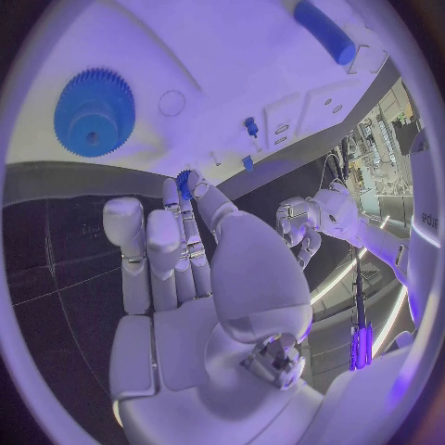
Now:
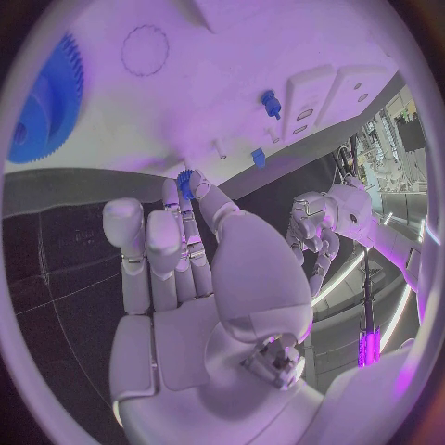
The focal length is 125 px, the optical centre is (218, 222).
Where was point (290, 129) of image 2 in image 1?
[271, 141]
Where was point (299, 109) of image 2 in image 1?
[276, 127]
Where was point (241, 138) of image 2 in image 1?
[232, 149]
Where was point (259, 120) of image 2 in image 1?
[244, 137]
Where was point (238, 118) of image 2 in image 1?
[228, 136]
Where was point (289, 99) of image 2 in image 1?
[266, 121]
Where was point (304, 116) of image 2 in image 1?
[282, 130]
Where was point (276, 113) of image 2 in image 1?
[254, 133]
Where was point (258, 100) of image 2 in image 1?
[242, 124]
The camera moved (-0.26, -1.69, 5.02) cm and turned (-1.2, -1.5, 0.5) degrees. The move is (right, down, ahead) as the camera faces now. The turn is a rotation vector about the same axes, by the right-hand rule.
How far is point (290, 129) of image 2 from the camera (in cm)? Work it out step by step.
Match in image 1: (271, 141)
Lens distortion: too large to triangulate
Depth by eye ≈ 14.2 cm
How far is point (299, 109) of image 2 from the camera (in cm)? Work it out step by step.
Match in image 1: (276, 127)
Lens distortion: too large to triangulate
Depth by eye ≈ 10.4 cm
